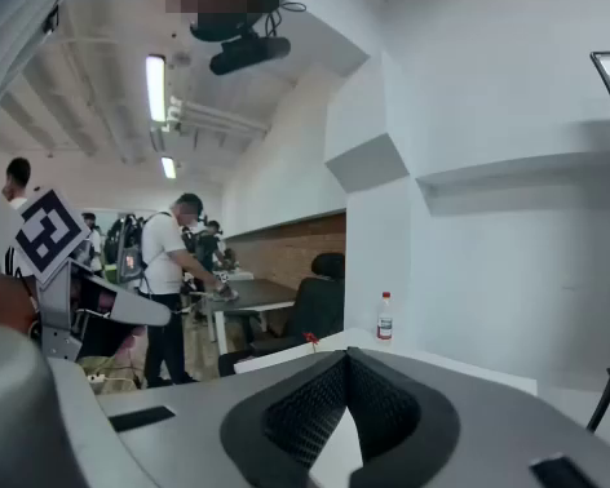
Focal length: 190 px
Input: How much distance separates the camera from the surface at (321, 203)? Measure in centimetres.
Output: 130.7 centimetres
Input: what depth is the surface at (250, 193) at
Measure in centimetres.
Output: 276.6 centimetres
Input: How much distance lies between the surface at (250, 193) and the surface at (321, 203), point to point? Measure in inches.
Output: 69.7 inches
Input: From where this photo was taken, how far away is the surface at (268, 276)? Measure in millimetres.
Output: 2437 millimetres
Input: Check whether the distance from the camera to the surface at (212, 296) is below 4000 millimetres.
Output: Yes
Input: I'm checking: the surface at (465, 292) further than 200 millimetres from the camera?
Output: Yes
